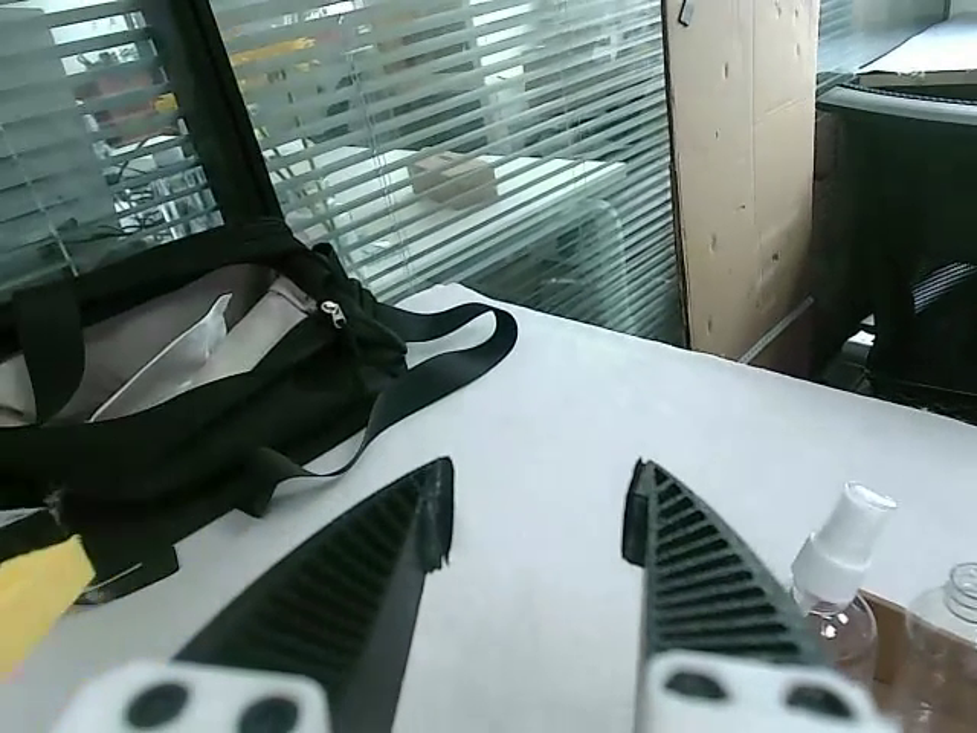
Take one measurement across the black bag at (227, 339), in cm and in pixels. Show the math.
Physical size ≈ 20.1 cm
Endpoints: (188, 239), (283, 479)
Apparent size = √((283 − 188)² + (479 − 239)²) = 258 px
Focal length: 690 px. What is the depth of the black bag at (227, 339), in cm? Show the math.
Distance from the camera = focal length × physical size / apparent size = 690 × 20.1 / 258 = 53.8 cm
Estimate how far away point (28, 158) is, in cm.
61.4
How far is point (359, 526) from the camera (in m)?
0.109
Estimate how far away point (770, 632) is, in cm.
8.6
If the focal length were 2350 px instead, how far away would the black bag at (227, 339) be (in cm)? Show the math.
Distance from the camera = focal length × physical size / apparent size = 2350 × 20.1 / 258 = 183.1 cm
